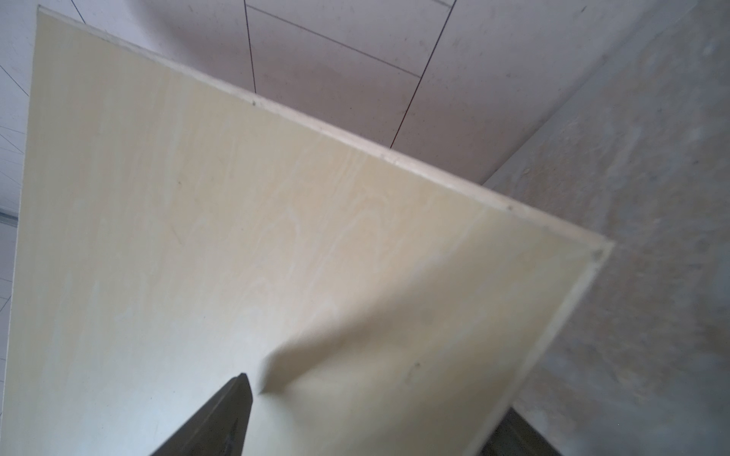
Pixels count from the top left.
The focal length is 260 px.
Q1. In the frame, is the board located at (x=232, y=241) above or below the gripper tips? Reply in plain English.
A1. In the frame, the board located at (x=232, y=241) is above the gripper tips.

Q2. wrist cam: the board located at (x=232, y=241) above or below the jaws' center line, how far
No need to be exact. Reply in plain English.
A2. That's 5 cm up, gripper frame.

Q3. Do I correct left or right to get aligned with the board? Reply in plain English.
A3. Left, no doubt.

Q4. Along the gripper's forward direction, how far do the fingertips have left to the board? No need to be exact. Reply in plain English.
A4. 2 cm from the fingertips.

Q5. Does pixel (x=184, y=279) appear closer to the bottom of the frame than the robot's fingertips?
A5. No.

